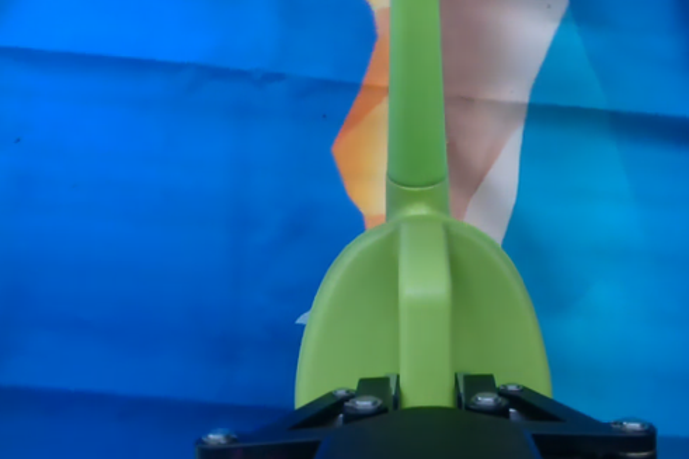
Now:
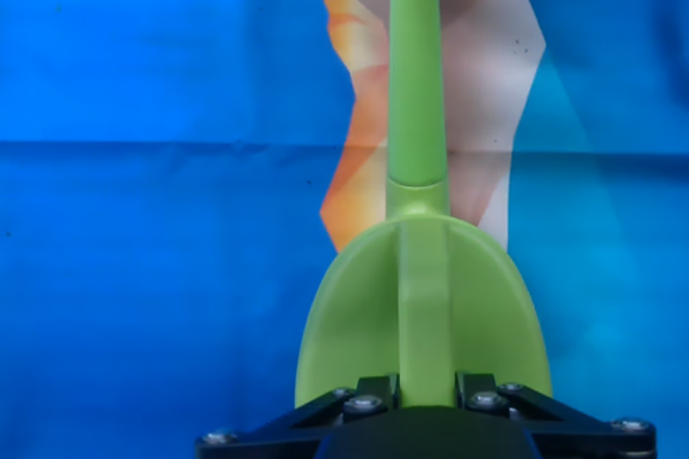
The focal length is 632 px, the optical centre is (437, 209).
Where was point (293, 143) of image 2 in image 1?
[310, 77]
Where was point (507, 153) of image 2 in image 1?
[523, 104]
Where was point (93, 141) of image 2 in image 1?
[110, 56]
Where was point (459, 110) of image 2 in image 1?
[478, 58]
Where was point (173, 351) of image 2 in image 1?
[167, 274]
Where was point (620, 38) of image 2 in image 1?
[642, 3]
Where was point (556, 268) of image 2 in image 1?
[562, 224]
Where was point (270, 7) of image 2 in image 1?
out of view
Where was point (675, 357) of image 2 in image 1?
[675, 323]
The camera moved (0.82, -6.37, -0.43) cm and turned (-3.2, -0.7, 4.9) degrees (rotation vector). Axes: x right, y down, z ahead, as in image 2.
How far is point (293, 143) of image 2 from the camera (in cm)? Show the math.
Same point in image 1: (310, 77)
Lens distortion: small
With the camera's turn undone = (310, 77) rotated by (3.2, 0.7, -4.9) degrees = (304, 51)
Disparity in y = 51 - 143 = -92 px
Pixels from centre = 51 - 209 = -158 px
Depth = (focal length × move down - pixels from centre × move ahead) / disparity = (632 × (-6.37) - (-158) × (-0.43)) / (-92) = (-4025.84 - 67.94) / (-92) = -4093.78 / (-92) = 44.5 cm
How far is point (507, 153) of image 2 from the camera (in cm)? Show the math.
Same point in image 1: (523, 104)
Lens distortion: small
With the camera's turn undone = (523, 104) rotated by (3.2, 0.7, -4.9) degrees = (521, 60)
Disparity in y = 60 - 153 = -93 px
Pixels from centre = 60 - 209 = -149 px
Depth = (focal length × move down - pixels from centre × move ahead) / disparity = (632 × (-6.37) - (-149) × (-0.43)) / (-93) = (-4025.84 - 64.07) / (-93) = -4089.91 / (-93) = 44.0 cm
